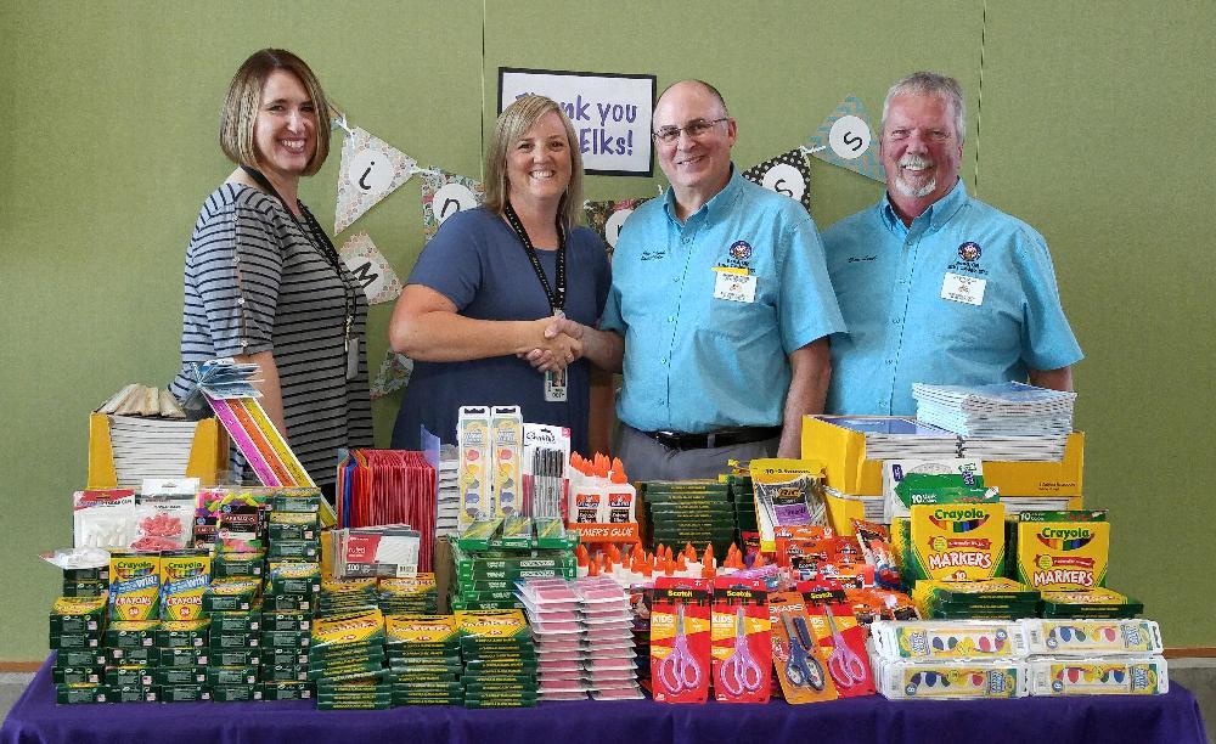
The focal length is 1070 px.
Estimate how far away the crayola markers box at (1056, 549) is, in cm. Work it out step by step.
Opposite edges: (1014, 547), (1109, 547)
True size ~ 19.4 cm
Size in pixels = 1109 - 1014 = 95 px
Depth = focal length * true size / size in pixels = 1070 * 19.4 / 95 = 218.5 cm
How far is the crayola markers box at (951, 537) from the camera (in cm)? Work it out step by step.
Opposite edges: (910, 542), (1005, 542)
True size ~ 19.5 cm
Size in pixels = 1005 - 910 = 95 px
Depth = focal length * true size / size in pixels = 1070 * 19.5 / 95 = 219.6 cm
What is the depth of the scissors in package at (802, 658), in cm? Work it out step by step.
Opposite edges: (802, 616), (809, 690)
True size ~ 13.5 cm
Size in pixels = sqrt((809 - 802)**2 + (690 - 616)**2) = 74 px
Depth = focal length * true size / size in pixels = 1070 * 13.5 / 74 = 195.2 cm
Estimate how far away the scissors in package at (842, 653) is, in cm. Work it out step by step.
Opposite edges: (829, 605), (848, 696)
True size ~ 17.0 cm
Size in pixels = sqrt((848 - 829)**2 + (696 - 605)**2) = 93 px
Depth = focal length * true size / size in pixels = 1070 * 17.0 / 93 = 195.6 cm
